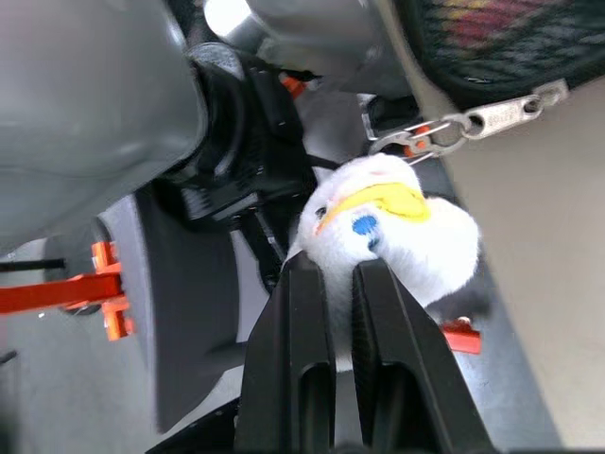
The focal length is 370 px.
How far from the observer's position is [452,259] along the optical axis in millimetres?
96

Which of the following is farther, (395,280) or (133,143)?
(133,143)

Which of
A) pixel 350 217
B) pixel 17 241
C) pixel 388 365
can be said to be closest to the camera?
pixel 388 365

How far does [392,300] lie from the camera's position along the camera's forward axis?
7.2 centimetres

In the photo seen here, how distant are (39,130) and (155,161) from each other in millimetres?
45

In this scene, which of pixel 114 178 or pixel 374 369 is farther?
pixel 114 178

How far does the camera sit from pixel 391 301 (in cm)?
7.2

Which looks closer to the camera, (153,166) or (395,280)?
(395,280)

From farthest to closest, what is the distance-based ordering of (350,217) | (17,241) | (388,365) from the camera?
(17,241) > (350,217) > (388,365)

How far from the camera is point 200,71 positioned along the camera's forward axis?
0.543 ft

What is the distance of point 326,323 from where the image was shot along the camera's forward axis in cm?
6.8

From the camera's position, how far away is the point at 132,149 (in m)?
0.123

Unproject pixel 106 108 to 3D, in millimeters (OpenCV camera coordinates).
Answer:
(-57, -35, 110)

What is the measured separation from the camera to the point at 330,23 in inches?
11.05

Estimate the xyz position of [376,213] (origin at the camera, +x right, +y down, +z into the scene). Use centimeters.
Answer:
(1.9, -0.3, 8.9)

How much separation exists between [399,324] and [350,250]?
2.3cm

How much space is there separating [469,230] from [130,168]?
11.3cm

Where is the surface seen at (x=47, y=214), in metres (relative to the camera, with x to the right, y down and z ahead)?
(-0.080, -0.004, 0.119)

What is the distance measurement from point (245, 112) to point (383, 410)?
15.2cm

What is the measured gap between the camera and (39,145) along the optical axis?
0.333 feet

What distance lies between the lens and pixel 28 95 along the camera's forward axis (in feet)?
0.315

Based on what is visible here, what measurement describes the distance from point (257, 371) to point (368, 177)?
5.6 centimetres
